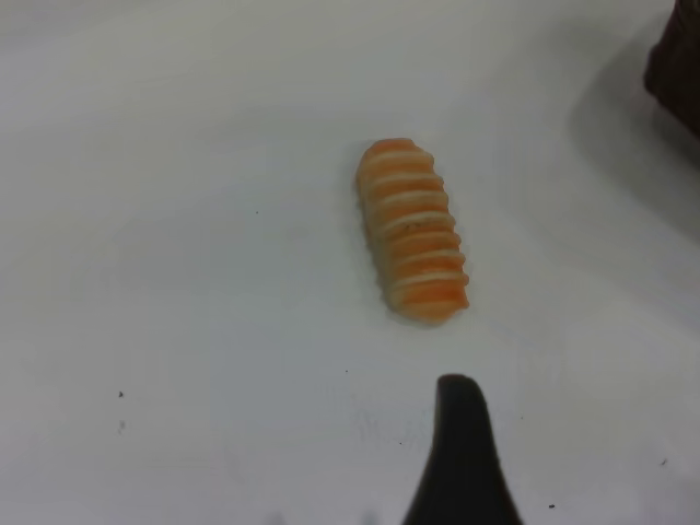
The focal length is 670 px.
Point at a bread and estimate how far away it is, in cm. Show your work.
Position in the image: (413, 241)
Edges: (369, 243), (453, 218)
Span in the image = √((453 - 369)² + (243 - 218)²) = 88 px
Physical span ≈ 6.3 cm
Depth = focal length × physical span / span in the image = 670 × 6.3 / 88 = 48.0 cm
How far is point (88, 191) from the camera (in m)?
0.502
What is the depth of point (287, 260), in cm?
49.6
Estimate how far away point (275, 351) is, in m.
0.469
